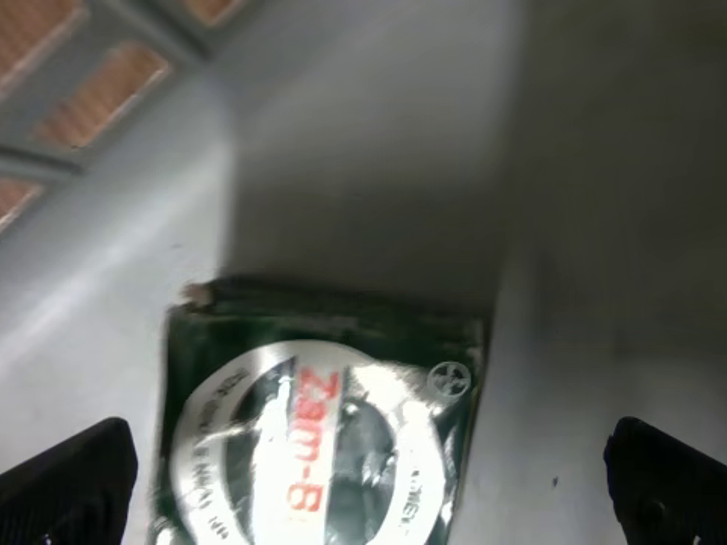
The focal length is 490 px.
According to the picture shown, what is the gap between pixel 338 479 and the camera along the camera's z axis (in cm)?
9.7

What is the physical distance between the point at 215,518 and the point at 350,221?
2.76 inches

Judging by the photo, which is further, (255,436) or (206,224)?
(206,224)

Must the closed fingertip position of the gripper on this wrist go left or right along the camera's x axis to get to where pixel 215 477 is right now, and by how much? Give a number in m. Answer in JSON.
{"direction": "left", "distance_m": 0.029}

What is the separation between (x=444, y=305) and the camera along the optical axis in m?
0.12

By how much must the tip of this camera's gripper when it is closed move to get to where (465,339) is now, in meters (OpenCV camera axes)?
(0.020, -0.021, 0.001)

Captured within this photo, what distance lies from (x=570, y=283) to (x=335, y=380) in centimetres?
6.0

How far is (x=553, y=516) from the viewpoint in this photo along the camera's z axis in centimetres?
12.1

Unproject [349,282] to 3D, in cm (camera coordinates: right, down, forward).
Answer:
(-0.3, 0.2, 11.9)

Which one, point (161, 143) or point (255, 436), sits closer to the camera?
point (255, 436)

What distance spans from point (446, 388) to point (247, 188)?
66 millimetres

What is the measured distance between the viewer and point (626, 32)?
10.9cm

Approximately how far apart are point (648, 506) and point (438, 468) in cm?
3.6

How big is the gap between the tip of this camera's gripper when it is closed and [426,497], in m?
0.02

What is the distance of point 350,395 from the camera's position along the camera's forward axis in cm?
9.6

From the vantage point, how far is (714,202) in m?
0.11

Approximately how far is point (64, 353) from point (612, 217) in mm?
140

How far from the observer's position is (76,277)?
125 mm

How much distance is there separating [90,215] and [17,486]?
72 millimetres

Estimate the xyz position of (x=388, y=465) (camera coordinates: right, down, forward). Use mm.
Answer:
(5, 38, 96)

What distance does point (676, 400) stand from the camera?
11.6 cm

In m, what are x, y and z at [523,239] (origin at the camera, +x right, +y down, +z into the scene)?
(0.037, -0.008, 0.115)

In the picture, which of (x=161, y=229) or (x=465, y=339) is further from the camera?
(x=161, y=229)

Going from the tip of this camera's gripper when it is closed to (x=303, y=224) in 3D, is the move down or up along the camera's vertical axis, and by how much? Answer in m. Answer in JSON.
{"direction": "up", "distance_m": 0.045}

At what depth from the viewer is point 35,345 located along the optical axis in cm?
12.8
